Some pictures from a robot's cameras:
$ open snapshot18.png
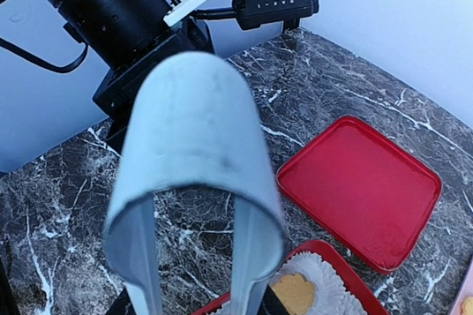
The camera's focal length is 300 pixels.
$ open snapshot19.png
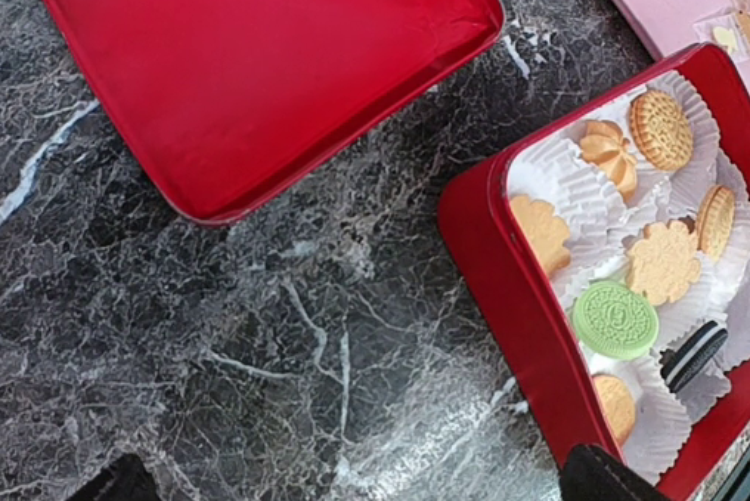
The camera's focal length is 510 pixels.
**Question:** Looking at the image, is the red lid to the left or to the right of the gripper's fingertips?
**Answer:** left

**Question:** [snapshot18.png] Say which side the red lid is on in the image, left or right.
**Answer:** right

